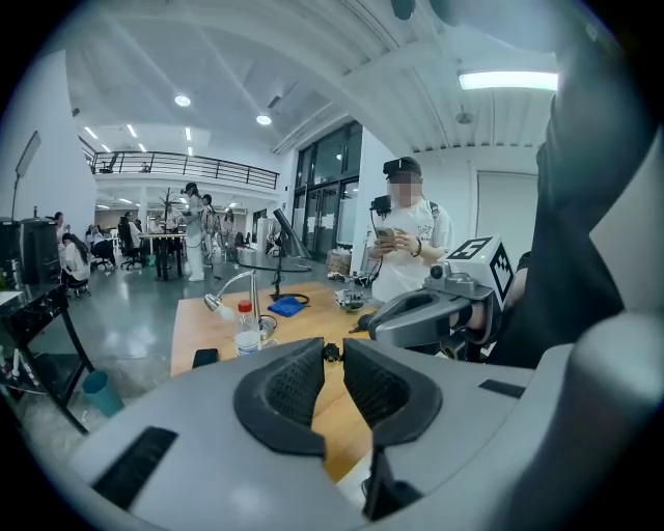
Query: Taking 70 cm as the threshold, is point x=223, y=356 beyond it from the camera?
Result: nope
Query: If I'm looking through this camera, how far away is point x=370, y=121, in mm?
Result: 1547 mm
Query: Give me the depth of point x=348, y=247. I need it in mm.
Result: 4245 mm
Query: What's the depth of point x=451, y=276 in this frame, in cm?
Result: 16.5 cm
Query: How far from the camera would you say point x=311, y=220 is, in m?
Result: 5.148 m
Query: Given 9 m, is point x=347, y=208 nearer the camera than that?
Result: yep
